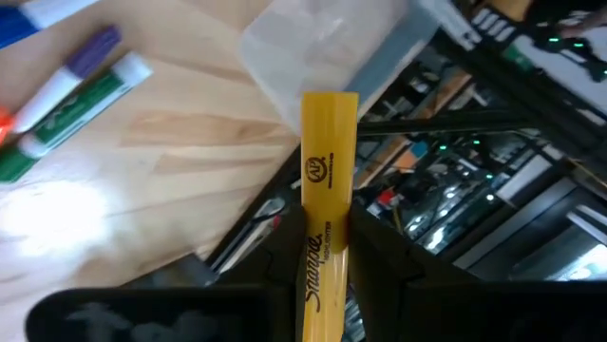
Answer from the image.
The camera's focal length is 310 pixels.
Point (249, 68) is at a depth of 0.30 metres.
The estimated depth of point (452, 228) from the camera is 3.59 metres.
From where the picture was taken, point (390, 241) is about 0.08 metres away.
The estimated depth of point (436, 87) from the camera is 1.38 metres.
In this image, the depth of point (424, 107) is roughly 1.42 metres.
Point (503, 209) appears at a camera distance of 3.28 metres.
